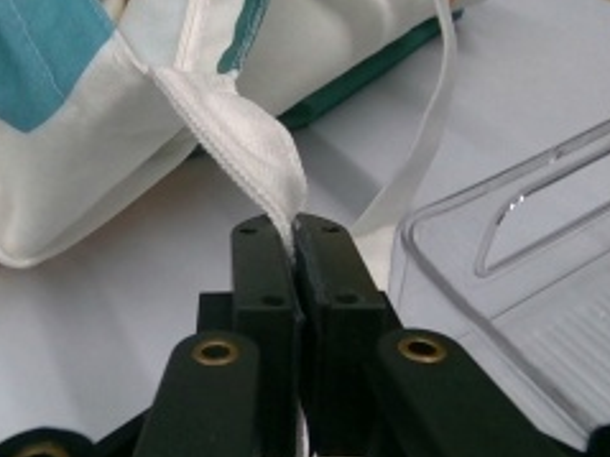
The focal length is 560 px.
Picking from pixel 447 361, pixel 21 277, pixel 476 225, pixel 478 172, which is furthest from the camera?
pixel 478 172

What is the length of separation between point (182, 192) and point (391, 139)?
109mm

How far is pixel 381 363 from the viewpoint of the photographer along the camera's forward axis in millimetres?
70

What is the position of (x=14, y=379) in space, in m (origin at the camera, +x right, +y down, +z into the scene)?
(-0.103, 0.053, 0.186)

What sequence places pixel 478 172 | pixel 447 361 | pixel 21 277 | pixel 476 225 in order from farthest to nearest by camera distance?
pixel 478 172, pixel 21 277, pixel 476 225, pixel 447 361

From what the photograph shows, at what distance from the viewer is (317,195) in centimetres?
25.6

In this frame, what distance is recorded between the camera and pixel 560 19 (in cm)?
38.2

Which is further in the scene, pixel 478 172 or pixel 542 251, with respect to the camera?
pixel 478 172

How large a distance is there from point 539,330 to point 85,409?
0.159m

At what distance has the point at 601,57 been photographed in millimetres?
345

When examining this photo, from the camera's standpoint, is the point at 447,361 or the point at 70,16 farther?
the point at 70,16

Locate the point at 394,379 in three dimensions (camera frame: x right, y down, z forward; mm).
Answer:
(10, 18, 67)

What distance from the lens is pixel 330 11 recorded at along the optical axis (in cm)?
25.2

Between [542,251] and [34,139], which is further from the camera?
[542,251]

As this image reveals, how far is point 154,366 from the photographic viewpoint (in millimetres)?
191

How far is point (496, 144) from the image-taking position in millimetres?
285

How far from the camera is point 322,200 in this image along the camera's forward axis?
0.254 metres

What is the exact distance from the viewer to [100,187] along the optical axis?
176 millimetres

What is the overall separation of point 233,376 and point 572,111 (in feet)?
0.957

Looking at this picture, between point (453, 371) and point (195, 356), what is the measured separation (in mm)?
31

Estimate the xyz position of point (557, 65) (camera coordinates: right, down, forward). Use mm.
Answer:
(145, -95, 339)

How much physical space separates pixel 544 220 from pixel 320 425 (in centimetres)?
19.3

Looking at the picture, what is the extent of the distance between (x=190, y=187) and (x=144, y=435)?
0.694 feet
